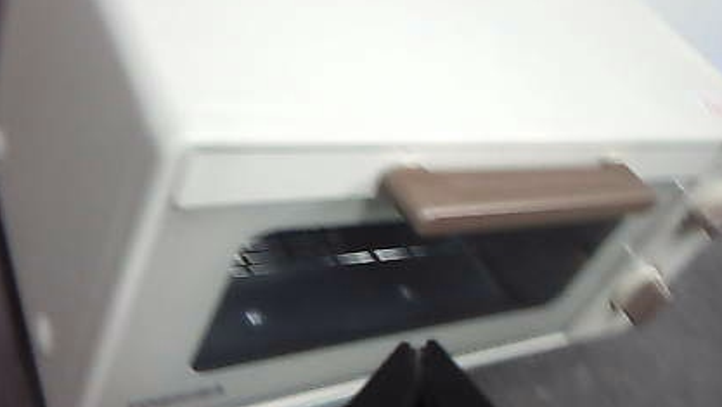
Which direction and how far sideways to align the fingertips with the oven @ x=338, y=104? Looks like 2.9 cm to the left.
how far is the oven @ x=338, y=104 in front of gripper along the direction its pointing That'd be 15.7 cm.
